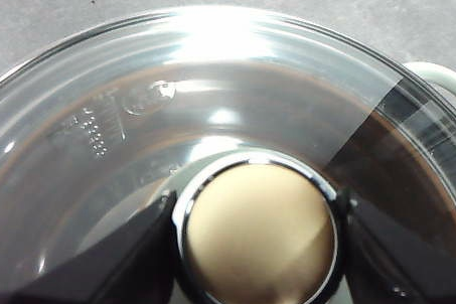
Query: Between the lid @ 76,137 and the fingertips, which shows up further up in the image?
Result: The lid @ 76,137.
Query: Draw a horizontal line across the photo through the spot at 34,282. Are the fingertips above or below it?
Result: Above.
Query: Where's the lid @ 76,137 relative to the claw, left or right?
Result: left
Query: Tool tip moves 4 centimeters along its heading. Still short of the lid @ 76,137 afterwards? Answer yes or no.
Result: Yes.
